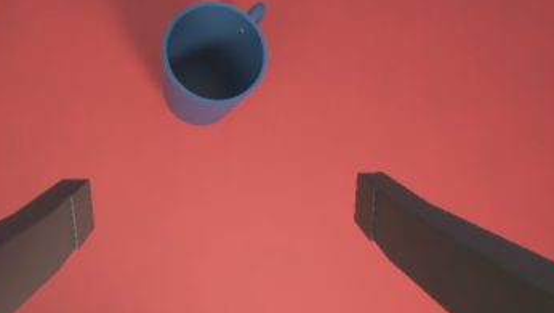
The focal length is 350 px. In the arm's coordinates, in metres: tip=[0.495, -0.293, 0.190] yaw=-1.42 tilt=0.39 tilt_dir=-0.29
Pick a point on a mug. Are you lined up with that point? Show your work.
Mug: at (212, 60)
Going straight down, the gripper lands at: (187, 182)
Gap right in the picture ≈ 0.024 m
Gap up in the picture ≈ 0.119 m
Picture right, in the arm's axes = (cos(yaw), sin(yaw)) = (cos(-1.42), sin(-1.42)) = (0.150, -0.989)
Picture up, in the arm's axes = (-sin(yaw), cos(yaw)) = (0.989, 0.150)
Move = gap right × picture right + gap up × picture up = 0.024 × (0.150, -0.989) + 0.119 × (0.989, 0.150) = (0.121, -0.006) m
Target = tip + move = (0.495, -0.293) + (0.121, -0.006) = (0.616, -0.299) m
Distance to move = √(0.121² + (-0.006)²) = 0.121 m
Lined up (within 0.02 m)? 0.121 ≥ 0.02, so no
